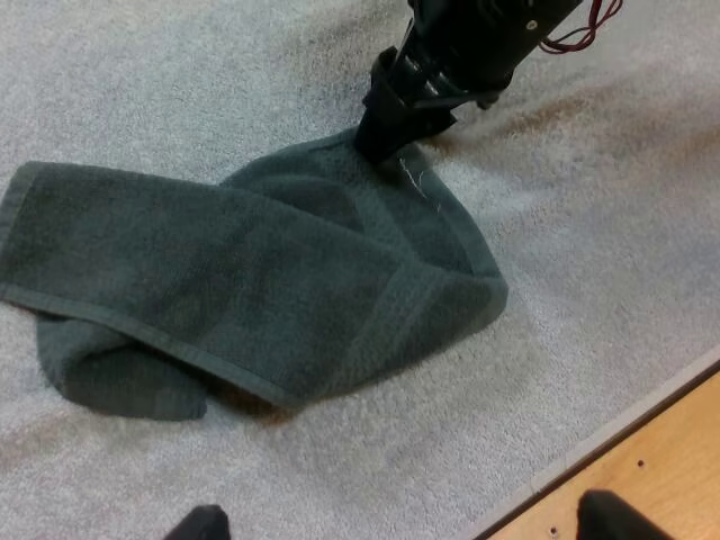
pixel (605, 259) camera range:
447 mm.
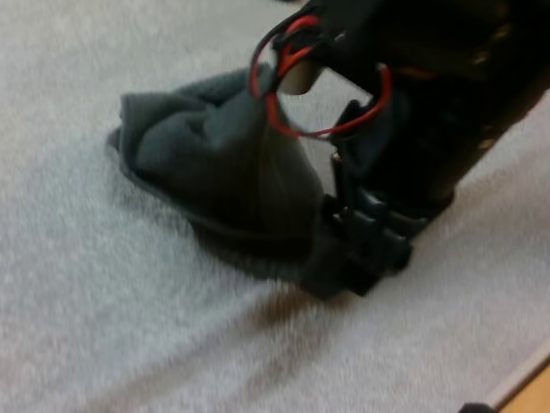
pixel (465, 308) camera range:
431 mm.
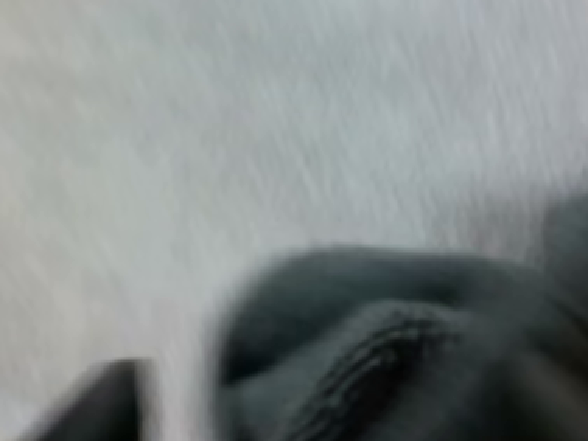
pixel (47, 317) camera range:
384 mm.
